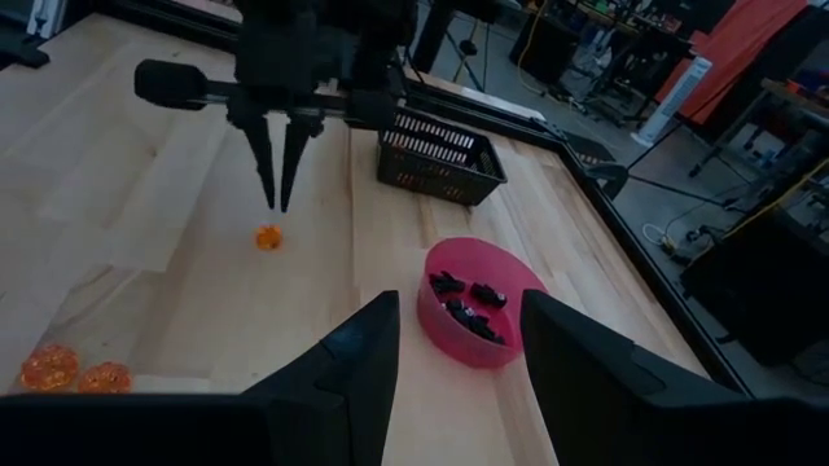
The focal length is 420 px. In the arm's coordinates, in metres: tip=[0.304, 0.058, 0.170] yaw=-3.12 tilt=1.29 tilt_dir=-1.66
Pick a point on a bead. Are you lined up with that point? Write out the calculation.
Bead: at (267, 238)
Going straight down, the gripper lands: below the picture
Offset right in the picture ≈ -0.080 m
Offset up in the picture ≈ 0.206 m
Picture right, in the arm's axes = (cos(yaw), sin(yaw)) = (cos(-3.12), sin(-3.12)) = (-1.000, -0.022)
Picture up, in the arm's axes = (-sin(yaw), cos(yaw)) = (0.022, -1.000)
Move = offset right · picture right + offset up · picture up = -0.080 · (-1.000, -0.022) + 0.206 · (0.022, -1.000) = (0.085, -0.204) m
New position = tip + move = (0.304, 0.058) + (0.085, -0.204) = (0.389, -0.146) m
Length of the move = √(0.085² + (-0.204)²) = 0.221 m
Lined up (within 0.02 m)? 0.221 ≥ 0.02, so no
